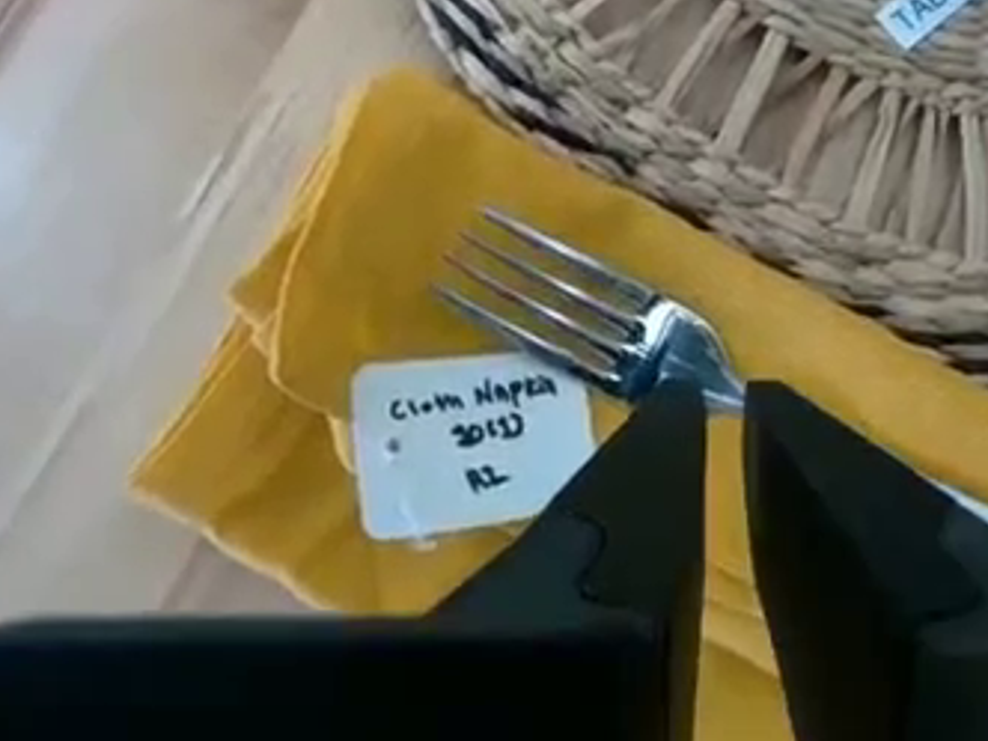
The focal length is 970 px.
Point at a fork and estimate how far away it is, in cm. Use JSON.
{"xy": [599, 325], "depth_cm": 20.4}
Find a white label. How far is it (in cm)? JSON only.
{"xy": [471, 430], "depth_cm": 19.6}
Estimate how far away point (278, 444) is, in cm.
20.2
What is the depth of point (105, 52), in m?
0.247
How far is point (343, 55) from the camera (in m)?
0.244
